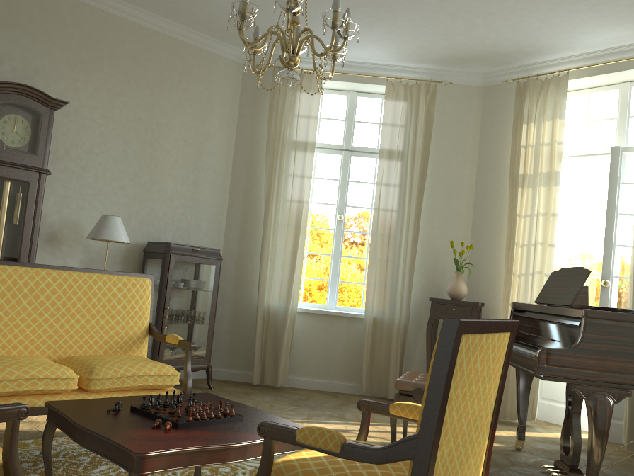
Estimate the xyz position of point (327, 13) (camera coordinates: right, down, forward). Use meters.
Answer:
(0.05, -1.04, 2.94)

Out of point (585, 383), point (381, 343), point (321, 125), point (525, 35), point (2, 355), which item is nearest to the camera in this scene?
point (2, 355)

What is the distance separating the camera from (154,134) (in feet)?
20.7

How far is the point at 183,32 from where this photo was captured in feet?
21.2

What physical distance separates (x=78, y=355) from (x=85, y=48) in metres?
3.24

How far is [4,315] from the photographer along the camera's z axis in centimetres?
356

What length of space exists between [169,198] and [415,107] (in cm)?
278

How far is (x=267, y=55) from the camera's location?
6957mm

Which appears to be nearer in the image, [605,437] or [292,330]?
[605,437]

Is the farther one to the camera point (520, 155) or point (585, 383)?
point (520, 155)

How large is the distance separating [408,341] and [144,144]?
3432 millimetres

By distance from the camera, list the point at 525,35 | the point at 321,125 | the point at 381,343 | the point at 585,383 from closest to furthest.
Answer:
1. the point at 585,383
2. the point at 525,35
3. the point at 381,343
4. the point at 321,125

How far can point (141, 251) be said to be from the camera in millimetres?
6244

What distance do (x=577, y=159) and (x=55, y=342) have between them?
17.0ft

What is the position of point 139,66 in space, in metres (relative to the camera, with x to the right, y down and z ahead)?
(-1.74, -1.68, 6.20)

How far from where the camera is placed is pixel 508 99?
6719 mm

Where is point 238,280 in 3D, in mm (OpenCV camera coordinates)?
(-865, 470, 6875)

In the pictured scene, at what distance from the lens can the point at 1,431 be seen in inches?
157

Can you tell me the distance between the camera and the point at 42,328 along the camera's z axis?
3704mm

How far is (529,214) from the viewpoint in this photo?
6.17 m

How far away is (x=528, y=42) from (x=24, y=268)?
4.78 metres

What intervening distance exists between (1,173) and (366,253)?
385cm

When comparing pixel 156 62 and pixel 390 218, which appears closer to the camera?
pixel 156 62
